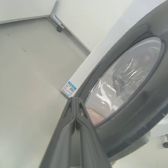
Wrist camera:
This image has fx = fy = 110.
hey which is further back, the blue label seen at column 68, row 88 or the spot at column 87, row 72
blue label seen at column 68, row 88
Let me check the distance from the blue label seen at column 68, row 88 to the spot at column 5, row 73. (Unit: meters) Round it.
0.37
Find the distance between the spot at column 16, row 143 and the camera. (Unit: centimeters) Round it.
48
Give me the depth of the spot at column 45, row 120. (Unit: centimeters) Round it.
62
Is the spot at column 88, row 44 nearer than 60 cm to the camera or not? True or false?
false
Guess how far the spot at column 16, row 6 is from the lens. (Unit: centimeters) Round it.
75
